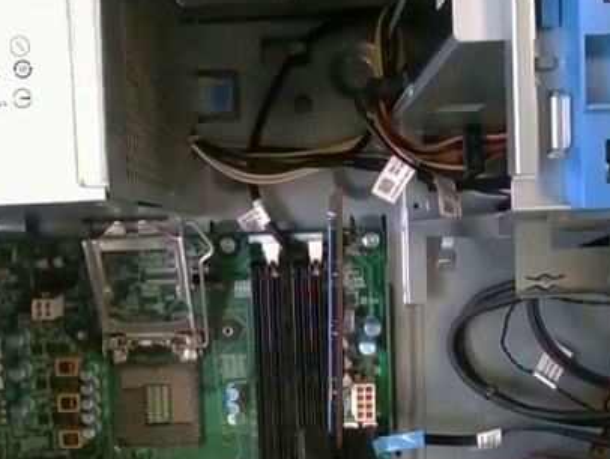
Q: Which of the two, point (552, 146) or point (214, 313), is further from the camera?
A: point (214, 313)
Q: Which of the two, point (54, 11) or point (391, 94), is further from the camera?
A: point (391, 94)
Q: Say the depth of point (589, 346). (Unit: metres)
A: approximately 0.309 meters
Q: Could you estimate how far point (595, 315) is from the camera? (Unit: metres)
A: approximately 0.309 meters
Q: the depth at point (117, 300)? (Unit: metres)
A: approximately 0.298 meters
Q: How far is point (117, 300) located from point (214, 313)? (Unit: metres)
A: approximately 0.049 meters
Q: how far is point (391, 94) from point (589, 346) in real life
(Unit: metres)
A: approximately 0.176 meters
